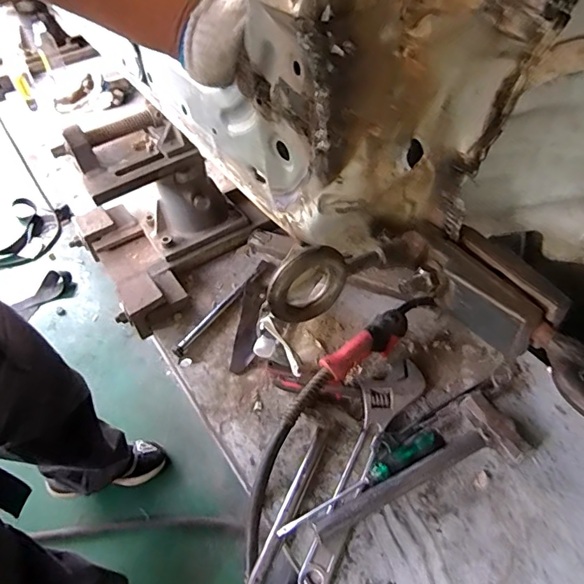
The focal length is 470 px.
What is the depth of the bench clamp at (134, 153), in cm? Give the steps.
Edge pixels: (86, 190), (195, 146)
Real span across the view ≈ 19.4 cm
Span in the image = √((195 - 86)² + (190 - 146)²) = 118 px
Depth = focal length × real span / span in the image = 470 × 19.4 / 118 = 77.3 cm
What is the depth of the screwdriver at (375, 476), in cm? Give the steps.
Edge pixels: (277, 532), (442, 436)
Real span across the view ≈ 26.3 cm
Span in the image = √((442 - 277)² + (532 - 436)²) = 191 px
Depth = focal length × real span / span in the image = 470 × 26.3 / 191 = 64.7 cm
